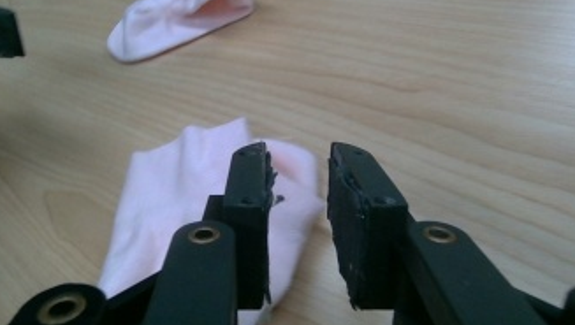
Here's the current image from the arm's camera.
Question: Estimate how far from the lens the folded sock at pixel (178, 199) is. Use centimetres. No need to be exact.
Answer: 16 centimetres.

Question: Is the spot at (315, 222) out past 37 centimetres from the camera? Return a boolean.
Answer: False

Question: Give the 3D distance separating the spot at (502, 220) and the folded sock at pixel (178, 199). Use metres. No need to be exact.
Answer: Estimated: 0.12 metres.

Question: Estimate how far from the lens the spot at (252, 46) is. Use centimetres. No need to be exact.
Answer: Somewhere near 23 centimetres.

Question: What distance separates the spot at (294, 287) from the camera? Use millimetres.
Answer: Roughly 141 millimetres.

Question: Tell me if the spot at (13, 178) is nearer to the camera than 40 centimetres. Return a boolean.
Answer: True

